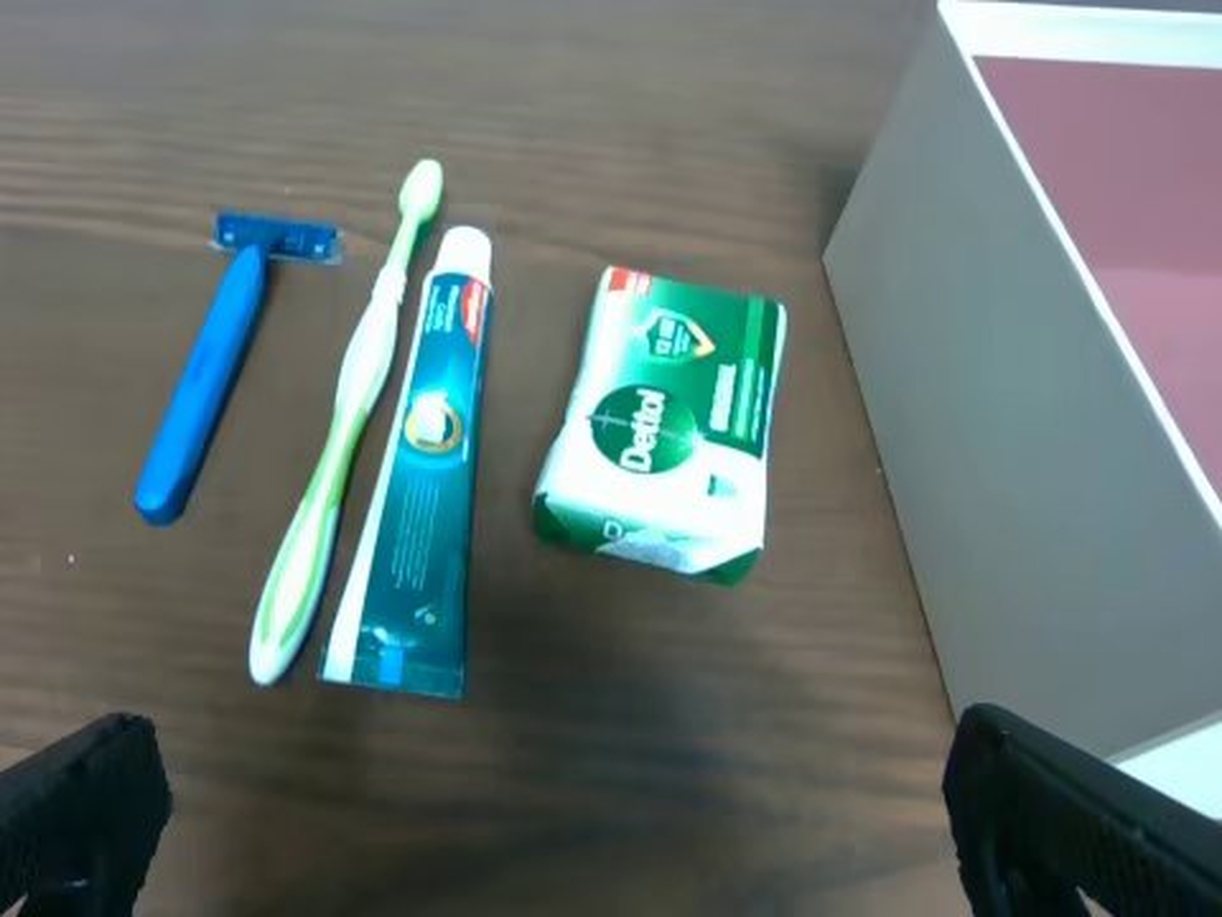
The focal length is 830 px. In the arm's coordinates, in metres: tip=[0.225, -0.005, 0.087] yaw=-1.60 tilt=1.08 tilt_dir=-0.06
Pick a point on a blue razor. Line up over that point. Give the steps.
Blue razor: at (260, 238)
Where the gripper would land: (496, 888)
Error right in the picture ≈ -0.086 m
Error up in the picture ≈ 0.190 m
Picture right, in the arm's axes = (cos(yaw), sin(yaw)) = (cos(-1.60), sin(-1.60)) = (-0.029, -1.000)
Picture up, in the arm's axes = (-sin(yaw), cos(yaw)) = (1.000, -0.029)
Move = error right * picture right + error up * picture up = -0.086 * (-0.029, -1.000) + 0.190 * (1.000, -0.029) = (0.192, 0.080) m
New position = tip + move = (0.225, -0.005) + (0.192, 0.080) = (0.417, 0.075) m
Length of the move = sqrt(0.192^2 + 0.080^2) = 0.208 m
Lined up to begin with (within 0.02 m)? 0.208 >= 0.02, so no
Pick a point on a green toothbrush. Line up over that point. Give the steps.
Green toothbrush: at (288, 599)
Where the gripper would land: (496, 888)
Error right in the picture ≈ -0.053 m
Error up in the picture ≈ 0.060 m
Picture right, in the arm's axes = (cos(yaw), sin(yaw)) = (cos(-1.60), sin(-1.60)) = (-0.029, -1.000)
Picture up, in the arm's axes = (-sin(yaw), cos(yaw)) = (1.000, -0.029)
Move = error right * picture right + error up * picture up = -0.053 * (-0.029, -1.000) + 0.060 * (1.000, -0.029) = (0.062, 0.051) m
New position = tip + move = (0.225, -0.005) + (0.062, 0.051) = (0.287, 0.046) m
Length of the move = sqrt(0.062^2 + 0.051^2) = 0.080 m
Lined up to begin with (within 0.02 m)? 0.080 >= 0.02, so no
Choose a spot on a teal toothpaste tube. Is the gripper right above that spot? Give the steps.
Teal toothpaste tube: at (395, 648)
Where the gripper would land: (496, 888)
Error right in the picture ≈ -0.025 m
Error up in the picture ≈ 0.049 m
Picture right, in the arm's axes = (cos(yaw), sin(yaw)) = (cos(-1.60), sin(-1.60)) = (-0.029, -1.000)
Picture up, in the arm's axes = (-sin(yaw), cos(yaw)) = (1.000, -0.029)
Move = error right * picture right + error up * picture up = -0.025 * (-0.029, -1.000) + 0.049 * (1.000, -0.029) = (0.050, 0.024) m
New position = tip + move = (0.225, -0.005) + (0.050, 0.024) = (0.275, 0.019) m
Length of the move = sqrt(0.050^2 + 0.024^2) = 0.055 m
Lined up (within 0.02 m)? 0.055 >= 0.02, so no
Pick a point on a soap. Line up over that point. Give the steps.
Soap: at (650, 487)
Where the gripper would land: (496, 888)
Error right in the picture ≈ 0.034 m
Error up in the picture ≈ 0.084 m
Picture right, in the arm's axes = (cos(yaw), sin(yaw)) = (cos(-1.60), sin(-1.60)) = (-0.029, -1.000)
Picture up, in the arm's axes = (-sin(yaw), cos(yaw)) = (1.000, -0.029)
Move = error right * picture right + error up * picture up = 0.034 * (-0.029, -1.000) + 0.084 * (1.000, -0.029) = (0.083, -0.036) m
New position = tip + move = (0.225, -0.005) + (0.083, -0.036) = (0.308, -0.041) m
Length of the move = sqrt(0.083^2 + (-0.036)^2) = 0.090 m
Lined up to begin with (within 0.02 m)? 0.090 >= 0.02, so no
